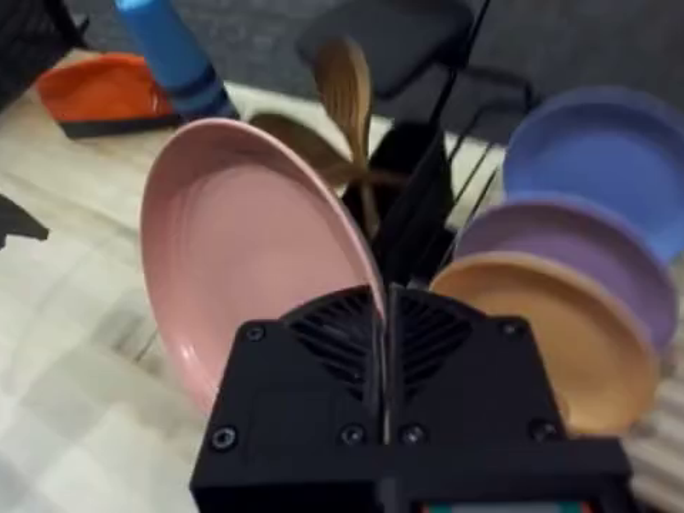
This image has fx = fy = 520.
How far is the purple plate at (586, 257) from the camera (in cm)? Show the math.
Physical size: about 15.0 cm
Opposite edges: (484, 212), (677, 303)
Apparent size = sqrt((677 - 484)^2 + (303 - 212)^2) = 213 px
Distance = focal length * physical size / apparent size = 520 * 15.0 / 213 = 36.6 cm
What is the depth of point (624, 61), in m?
1.913
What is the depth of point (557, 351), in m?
0.402
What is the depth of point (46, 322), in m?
0.622
